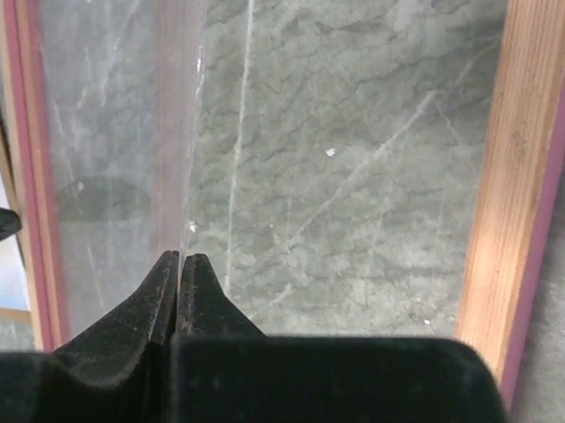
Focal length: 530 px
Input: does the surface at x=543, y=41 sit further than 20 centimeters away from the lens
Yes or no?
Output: No.
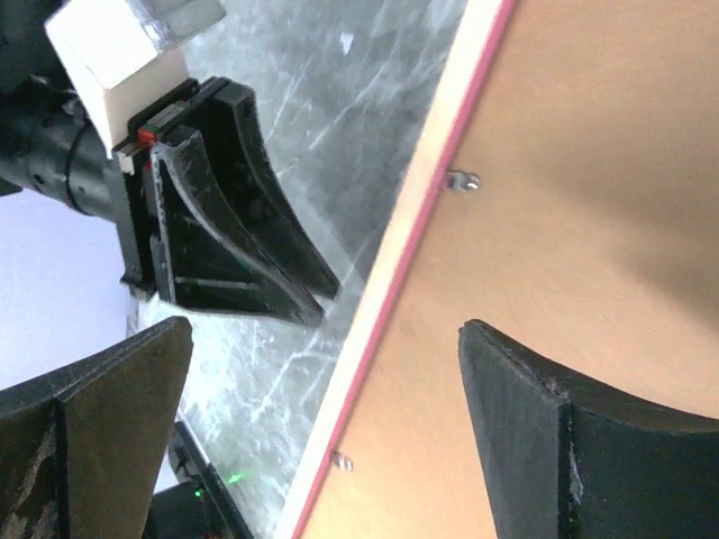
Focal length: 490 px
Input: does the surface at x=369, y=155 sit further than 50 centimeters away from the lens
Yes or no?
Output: No.
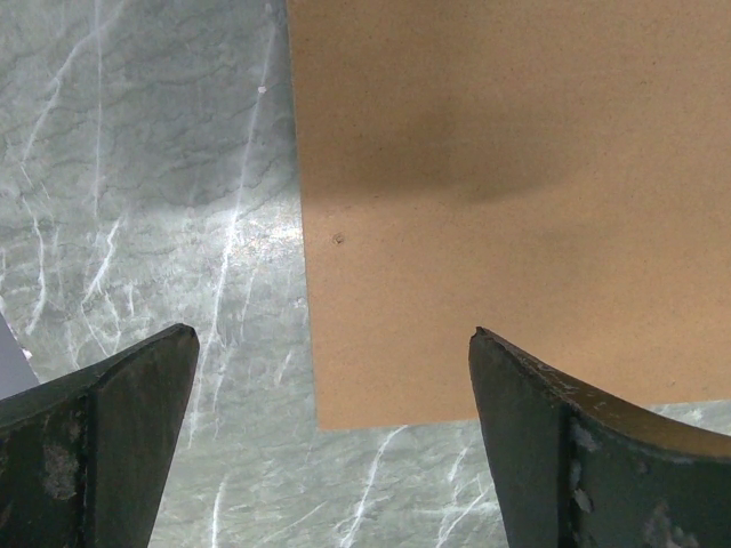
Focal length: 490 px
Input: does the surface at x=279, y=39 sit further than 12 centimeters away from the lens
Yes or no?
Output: Yes.
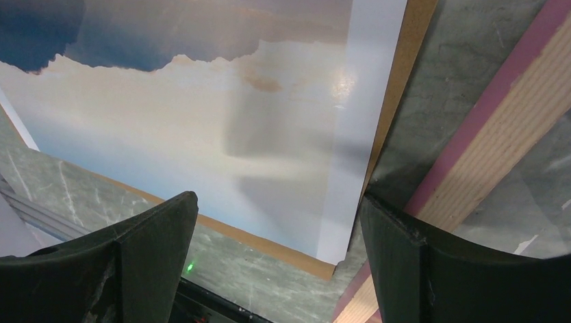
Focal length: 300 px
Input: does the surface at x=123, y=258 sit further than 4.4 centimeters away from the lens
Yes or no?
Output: Yes.
